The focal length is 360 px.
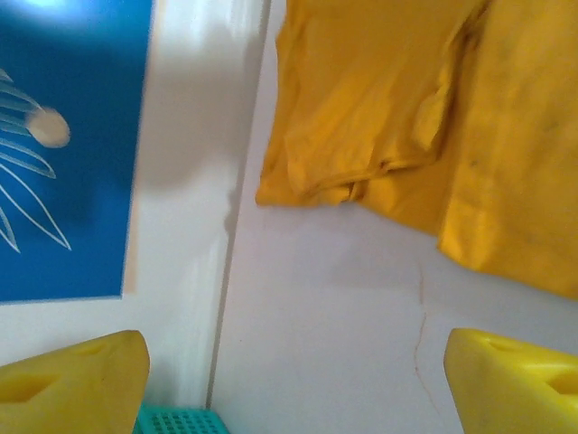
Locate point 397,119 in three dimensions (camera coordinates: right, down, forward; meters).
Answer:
(0.074, -0.066, 0.243)

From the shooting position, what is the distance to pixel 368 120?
265 millimetres

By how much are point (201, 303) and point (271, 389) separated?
0.539ft

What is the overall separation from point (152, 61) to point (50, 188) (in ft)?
0.59

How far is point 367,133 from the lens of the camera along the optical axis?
265mm

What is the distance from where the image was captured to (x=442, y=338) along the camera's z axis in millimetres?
223

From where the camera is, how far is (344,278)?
299 mm

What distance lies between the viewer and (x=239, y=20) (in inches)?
17.72

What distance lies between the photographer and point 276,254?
386mm

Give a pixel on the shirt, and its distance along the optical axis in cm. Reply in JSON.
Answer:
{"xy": [406, 117], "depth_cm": 23.6}

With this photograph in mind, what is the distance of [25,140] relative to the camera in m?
0.36

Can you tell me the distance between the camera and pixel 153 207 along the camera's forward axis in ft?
1.43

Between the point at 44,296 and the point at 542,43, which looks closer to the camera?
the point at 542,43

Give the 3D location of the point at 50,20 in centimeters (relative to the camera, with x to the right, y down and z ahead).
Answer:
(-24.0, -19.7, 35.3)

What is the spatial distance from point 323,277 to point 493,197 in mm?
164

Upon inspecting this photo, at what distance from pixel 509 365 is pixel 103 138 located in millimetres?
428

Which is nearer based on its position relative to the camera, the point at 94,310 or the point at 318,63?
the point at 318,63
